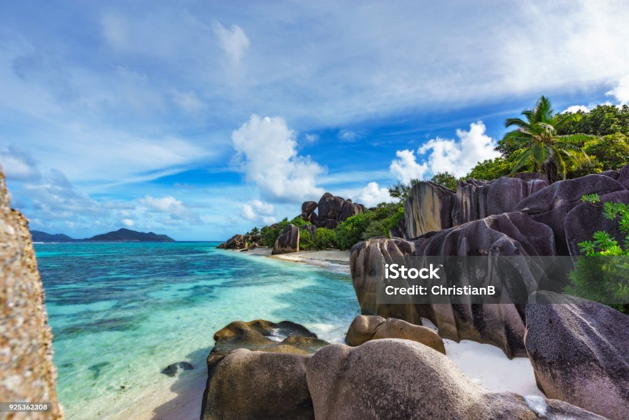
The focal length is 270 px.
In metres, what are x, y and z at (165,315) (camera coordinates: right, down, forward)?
(-6.21, 4.40, 11.38)

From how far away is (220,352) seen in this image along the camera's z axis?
651 cm

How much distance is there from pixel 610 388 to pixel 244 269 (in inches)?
1043

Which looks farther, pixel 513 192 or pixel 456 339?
pixel 513 192

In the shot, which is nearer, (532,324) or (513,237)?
(532,324)

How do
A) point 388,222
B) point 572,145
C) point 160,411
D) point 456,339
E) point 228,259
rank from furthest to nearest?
point 228,259 > point 388,222 > point 572,145 > point 456,339 > point 160,411

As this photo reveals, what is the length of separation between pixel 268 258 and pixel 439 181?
80.5ft

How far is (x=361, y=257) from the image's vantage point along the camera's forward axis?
391 inches

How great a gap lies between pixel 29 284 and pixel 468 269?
8.45 meters

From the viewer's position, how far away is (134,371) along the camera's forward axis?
22.1 feet

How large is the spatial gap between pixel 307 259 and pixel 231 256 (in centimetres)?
1903

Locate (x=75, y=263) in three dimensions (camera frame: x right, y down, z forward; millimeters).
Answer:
(-30554, 6842, 34969)

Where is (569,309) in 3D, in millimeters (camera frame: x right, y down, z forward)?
(3696, 1441, 3955)

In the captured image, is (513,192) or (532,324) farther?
(513,192)

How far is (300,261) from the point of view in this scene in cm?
3272

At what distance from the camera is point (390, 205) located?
113 ft

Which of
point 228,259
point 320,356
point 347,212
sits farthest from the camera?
point 347,212

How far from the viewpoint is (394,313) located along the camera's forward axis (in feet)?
28.9

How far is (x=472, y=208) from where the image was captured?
611 inches

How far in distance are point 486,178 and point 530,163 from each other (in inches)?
147

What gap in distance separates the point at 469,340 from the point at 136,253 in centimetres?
6419

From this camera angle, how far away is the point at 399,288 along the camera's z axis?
8867 mm

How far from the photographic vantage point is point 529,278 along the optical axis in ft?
21.0
